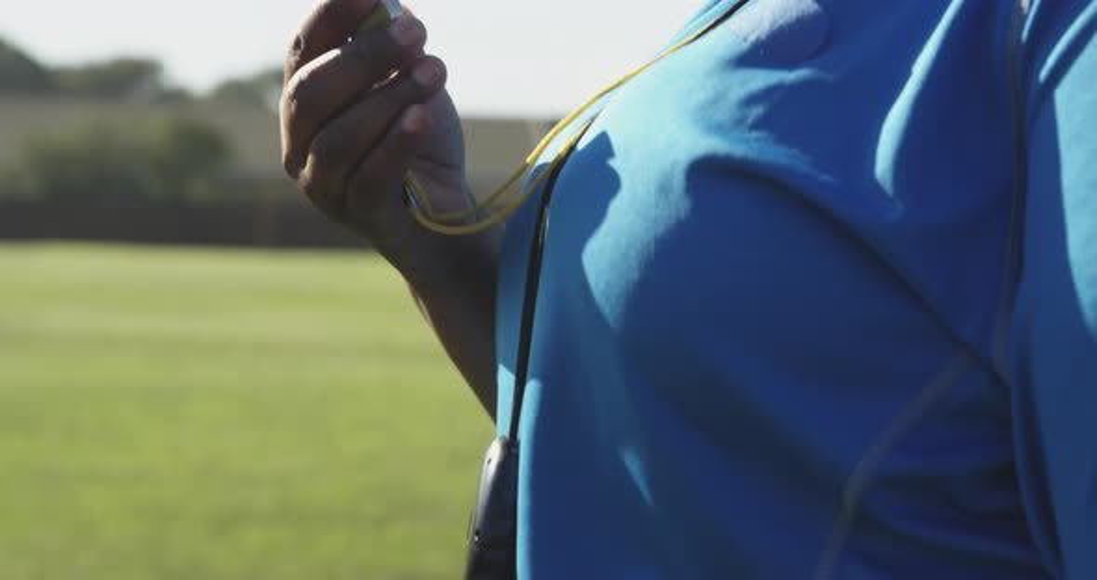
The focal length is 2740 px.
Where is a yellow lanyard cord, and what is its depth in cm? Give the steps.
Pixel: (527, 192)
Endpoints: (430, 229), (739, 2)
Apparent size = √((739 − 430)² + (229 − 2)²) = 383 px
True size ≈ 26.0 cm
Depth = focal length × true size / apparent size = 2740 × 26.0 / 383 = 186.0 cm
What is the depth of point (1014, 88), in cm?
150.9
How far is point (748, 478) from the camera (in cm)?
158.2
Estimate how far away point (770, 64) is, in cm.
160.0
